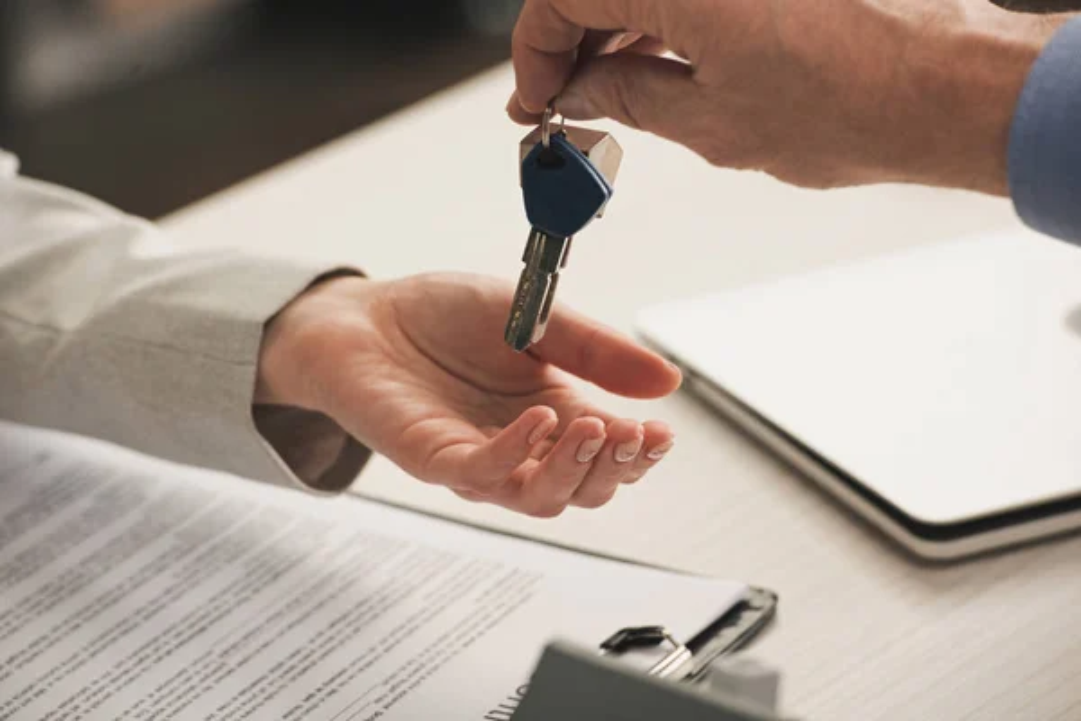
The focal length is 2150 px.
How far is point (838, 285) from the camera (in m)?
0.87
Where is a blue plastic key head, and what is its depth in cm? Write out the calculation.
Pixel: (563, 188)
Endpoints: (552, 136), (575, 233)
Size in pixels = sqrt((575 - 552)^2 + (233 - 136)^2) = 100 px
True size: about 3.0 cm
Depth = focal length * true size / size in pixels = 2150 * 3.0 / 100 = 64.5 cm
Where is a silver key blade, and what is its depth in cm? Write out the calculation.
Pixel: (535, 289)
Endpoints: (517, 350), (550, 237)
Size in pixels = sqrt((550 - 517)^2 + (350 - 237)^2) = 118 px
True size: about 3.7 cm
Depth = focal length * true size / size in pixels = 2150 * 3.7 / 118 = 67.4 cm
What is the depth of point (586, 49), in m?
0.69
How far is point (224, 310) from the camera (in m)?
0.78
